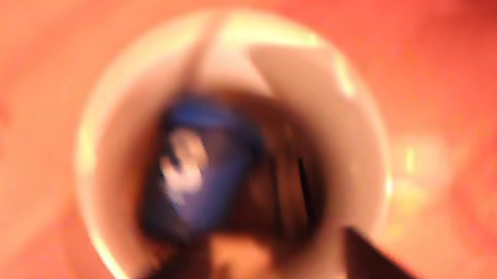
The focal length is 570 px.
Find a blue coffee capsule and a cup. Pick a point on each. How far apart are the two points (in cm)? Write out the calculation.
Blue coffee capsule: at (212, 146), depth ≈ 17.4 cm
Cup: at (262, 53), depth ≈ 16.0 cm
Offset in the image plane ≈ 3.1 cm
Depth offset = 17.4 - 16.0 = 1.4 cm
Total distance = √(offset in the image plane² + depth offset²) = √(3.1² + 1.4²) = 3.4 cm
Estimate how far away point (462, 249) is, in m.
0.228
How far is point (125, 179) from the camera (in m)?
0.161
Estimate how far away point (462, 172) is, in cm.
23.4
